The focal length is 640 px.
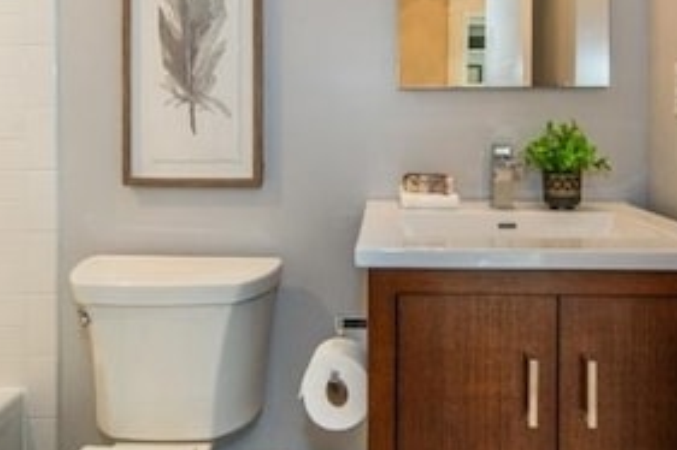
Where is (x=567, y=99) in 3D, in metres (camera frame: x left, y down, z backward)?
(-0.59, -0.33, -1.60)

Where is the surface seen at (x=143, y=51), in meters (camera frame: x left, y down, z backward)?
(0.49, -0.44, -1.58)

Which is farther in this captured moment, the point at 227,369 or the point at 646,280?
the point at 227,369

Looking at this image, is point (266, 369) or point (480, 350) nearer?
point (480, 350)

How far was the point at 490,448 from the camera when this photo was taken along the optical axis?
1.09 meters

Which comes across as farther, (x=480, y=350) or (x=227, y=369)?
(x=227, y=369)

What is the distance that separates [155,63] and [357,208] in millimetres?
632

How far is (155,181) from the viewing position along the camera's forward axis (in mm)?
1634

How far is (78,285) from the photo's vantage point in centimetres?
142

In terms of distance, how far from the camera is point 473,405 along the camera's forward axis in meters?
1.08

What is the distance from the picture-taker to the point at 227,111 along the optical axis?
1.60 metres

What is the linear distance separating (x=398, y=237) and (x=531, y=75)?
2.23 feet

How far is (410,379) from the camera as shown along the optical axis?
108cm

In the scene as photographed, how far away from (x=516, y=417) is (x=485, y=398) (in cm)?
6

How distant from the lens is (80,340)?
1.70m

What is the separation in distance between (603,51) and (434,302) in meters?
0.91

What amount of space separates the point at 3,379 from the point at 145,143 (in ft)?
2.29

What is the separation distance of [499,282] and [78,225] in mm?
1116

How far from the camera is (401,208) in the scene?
5.06 feet

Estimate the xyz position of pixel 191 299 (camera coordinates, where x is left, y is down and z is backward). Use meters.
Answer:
(0.32, 0.15, -1.42)

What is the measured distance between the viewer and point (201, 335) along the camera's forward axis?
1448 mm
